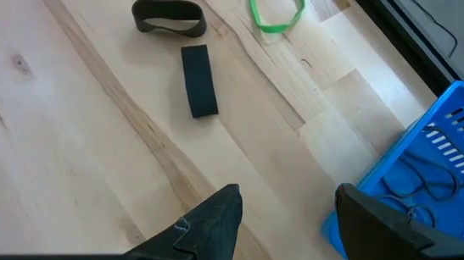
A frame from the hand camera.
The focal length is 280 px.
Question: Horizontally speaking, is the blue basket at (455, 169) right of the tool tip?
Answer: yep

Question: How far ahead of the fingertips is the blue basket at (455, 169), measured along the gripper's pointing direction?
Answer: Approx. 11.8 centimeters.

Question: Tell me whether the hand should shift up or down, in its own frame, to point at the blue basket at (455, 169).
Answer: Down.

